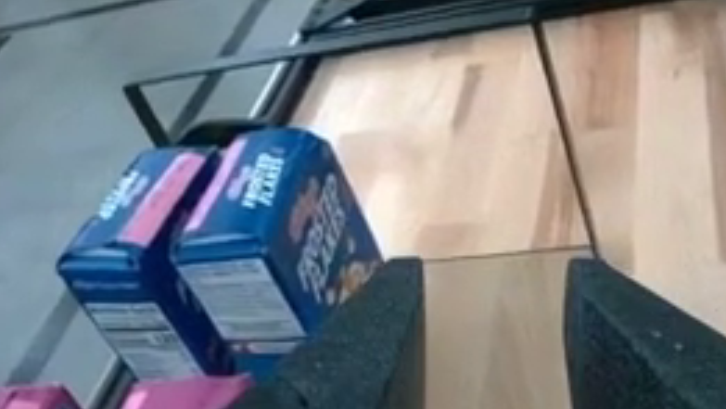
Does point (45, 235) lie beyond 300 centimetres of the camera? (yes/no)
No.
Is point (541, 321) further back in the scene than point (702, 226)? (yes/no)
No.
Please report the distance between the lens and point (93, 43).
338.6 centimetres.
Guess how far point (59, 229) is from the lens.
247.0 centimetres.
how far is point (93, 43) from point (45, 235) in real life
115.3 centimetres.
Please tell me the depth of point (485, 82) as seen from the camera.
66.6 centimetres.
